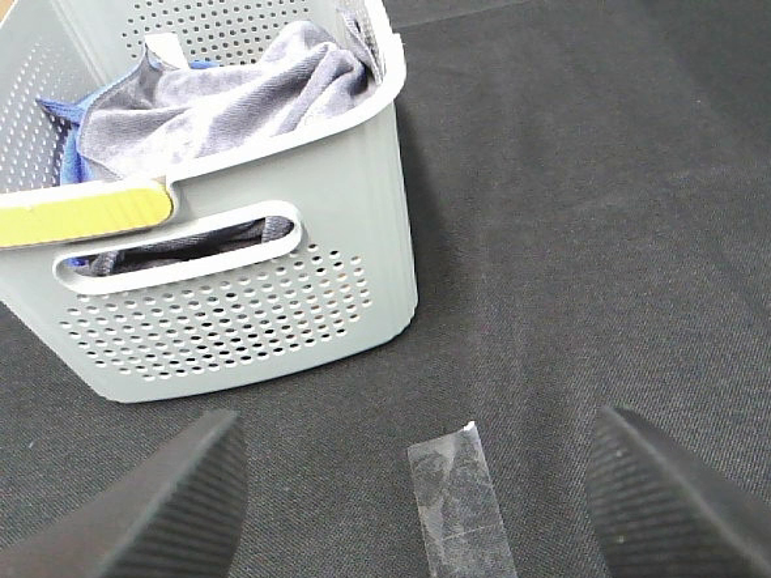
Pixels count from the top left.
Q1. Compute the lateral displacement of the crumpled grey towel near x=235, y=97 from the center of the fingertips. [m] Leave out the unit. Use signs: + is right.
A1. -0.116

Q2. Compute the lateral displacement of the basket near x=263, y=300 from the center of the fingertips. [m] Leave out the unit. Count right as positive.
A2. -0.081

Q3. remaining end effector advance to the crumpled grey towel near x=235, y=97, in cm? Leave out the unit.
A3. 35.4

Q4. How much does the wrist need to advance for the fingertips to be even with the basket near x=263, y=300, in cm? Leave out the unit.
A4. 23.1

